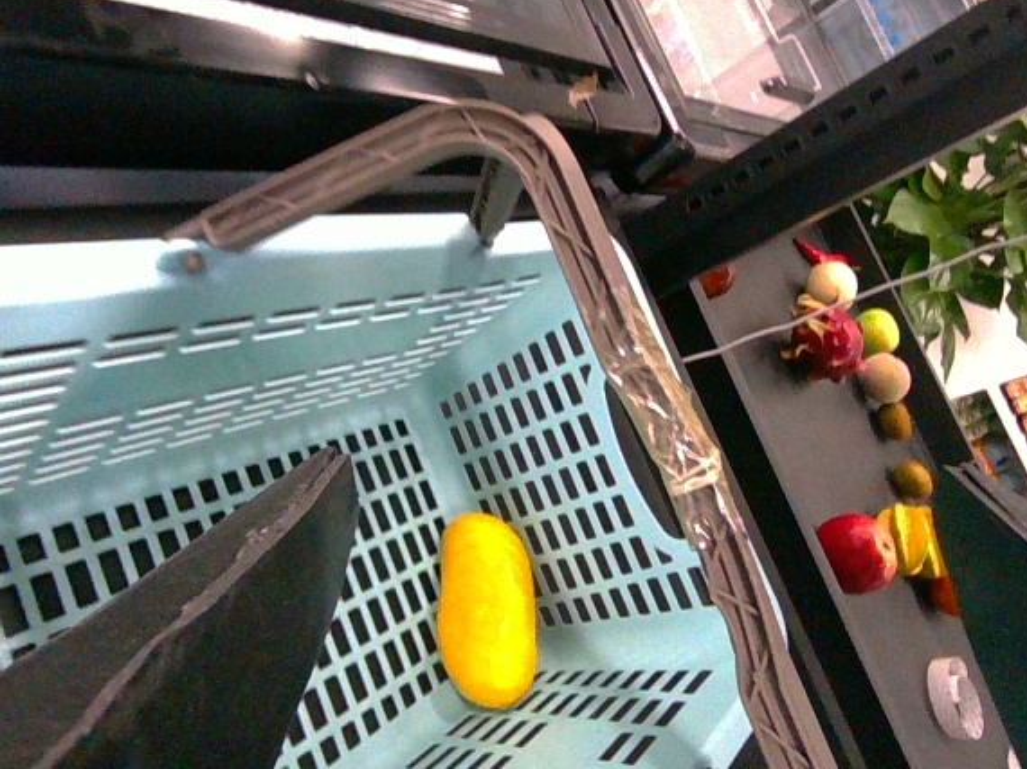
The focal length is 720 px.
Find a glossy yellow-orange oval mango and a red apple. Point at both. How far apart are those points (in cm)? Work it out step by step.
Glossy yellow-orange oval mango: pixel (487, 620), depth ≈ 43.0 cm
Red apple: pixel (858, 544), depth ≈ 85.0 cm
Offset across the image ≈ 39.5 cm
Depth offset = 85.0 − 43.0 = 42.0 cm
Total distance = √(offset across the image² + depth offset²) = √(39.5² + 42.0²) = 57.7 cm
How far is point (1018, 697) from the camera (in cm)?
8.8
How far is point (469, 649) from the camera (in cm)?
42.2
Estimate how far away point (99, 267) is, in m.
0.218
